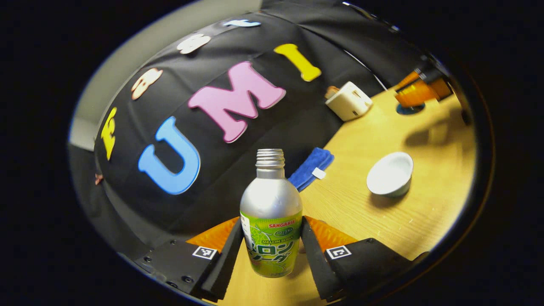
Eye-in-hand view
distance from camera to the spot at (185,90)? -> ~0.466 m.
Of the spot at (166,219) and the spot at (356,167), which lies nearer to the camera? -> The spot at (356,167).
Determine the distance from the spot at (230,80) to the spot at (386,157). -> ~0.624 m.
Distance of the spot at (362,137) from camera < 0.19 m? -> No.
Give me the range from the camera to the spot at (230,80). -> ~0.498 m.
Nearer to camera: the spot at (342,66), or the spot at (386,157)? -> The spot at (386,157).
